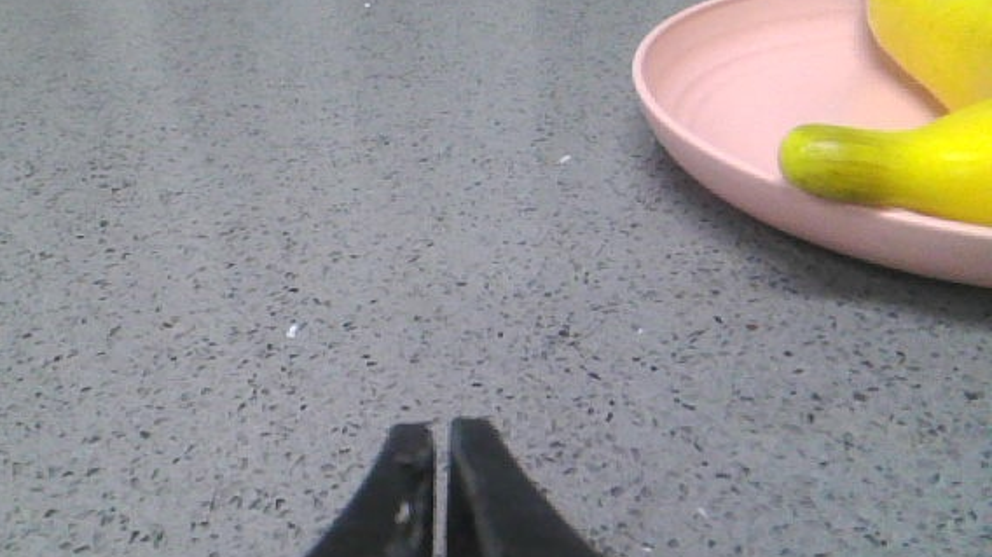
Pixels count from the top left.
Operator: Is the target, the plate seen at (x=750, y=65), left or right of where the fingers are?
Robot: Right.
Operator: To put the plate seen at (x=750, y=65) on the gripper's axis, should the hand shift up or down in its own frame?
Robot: Up.
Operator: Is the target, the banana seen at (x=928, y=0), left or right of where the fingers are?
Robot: Right.
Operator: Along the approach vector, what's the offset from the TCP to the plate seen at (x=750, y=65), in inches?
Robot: 9.4 inches.
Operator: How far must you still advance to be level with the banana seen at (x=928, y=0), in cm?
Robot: 20.1 centimetres.
